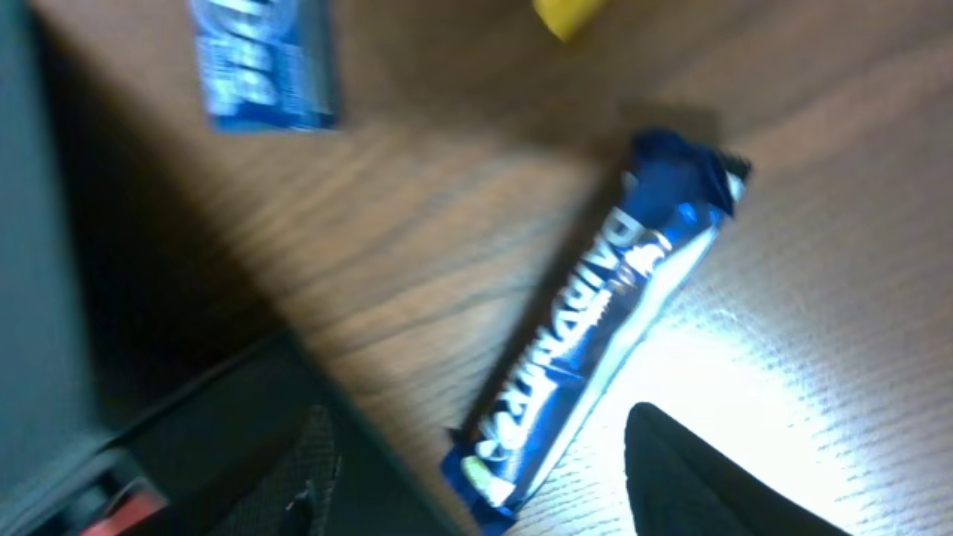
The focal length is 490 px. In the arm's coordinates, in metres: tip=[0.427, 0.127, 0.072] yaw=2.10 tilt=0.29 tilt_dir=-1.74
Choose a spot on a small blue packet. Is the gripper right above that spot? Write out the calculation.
Small blue packet: at (262, 37)
Spot straight below the gripper: (525, 308)
Error right in the picture ≈ -0.080 m
Error up in the picture ≈ 0.089 m
Picture right, in the arm's axes = (cos(yaw), sin(yaw)) = (cos(2.10), sin(2.10)) = (-0.505, 0.863)
Picture up, in the arm's axes = (-sin(yaw), cos(yaw)) = (-0.863, -0.505)
Move = error right · picture right + error up · picture up = -0.080 · (-0.505, 0.863) + 0.089 · (-0.863, -0.505) = (-0.036, -0.114) m
New position = tip + move = (0.427, 0.127) + (-0.036, -0.114) = (0.391, 0.013) m
Distance to move = √((-0.036)² + (-0.114)²) = 0.120 m
Lined up (within 0.02 m)? 0.120 ≥ 0.02, so no
